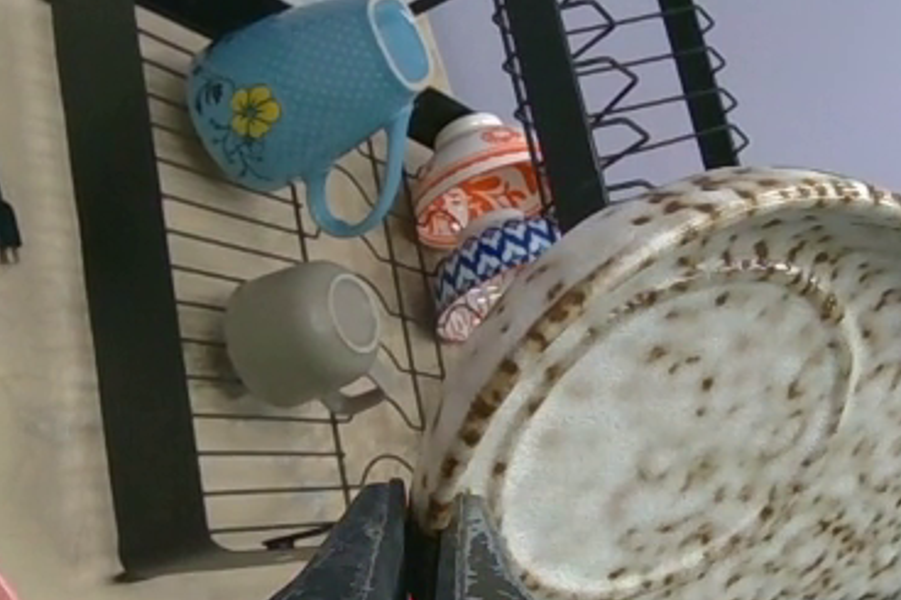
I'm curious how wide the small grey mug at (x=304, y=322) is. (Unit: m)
approx. 0.072 m
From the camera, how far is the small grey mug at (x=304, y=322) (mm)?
approx. 486 mm
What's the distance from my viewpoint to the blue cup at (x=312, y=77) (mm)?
approx. 502 mm
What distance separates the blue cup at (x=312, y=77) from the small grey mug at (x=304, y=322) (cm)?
approx. 11.8 cm
